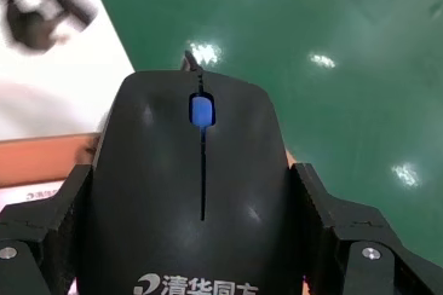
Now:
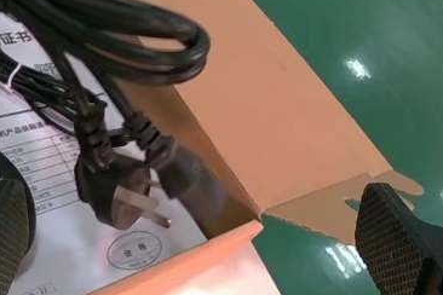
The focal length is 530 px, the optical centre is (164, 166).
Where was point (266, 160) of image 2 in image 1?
out of view
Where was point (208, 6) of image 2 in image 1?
hidden
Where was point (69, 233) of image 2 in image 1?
out of view
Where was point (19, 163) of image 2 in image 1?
out of view
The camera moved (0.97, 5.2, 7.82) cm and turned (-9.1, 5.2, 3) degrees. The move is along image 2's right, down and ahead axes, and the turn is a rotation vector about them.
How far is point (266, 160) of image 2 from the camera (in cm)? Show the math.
Match in image 1: out of view, so can't triangulate
Depth by eye ≈ 33.0 cm
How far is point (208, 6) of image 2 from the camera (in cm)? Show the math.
Match in image 1: hidden, so can't triangulate
Depth by eye ≈ 42.3 cm
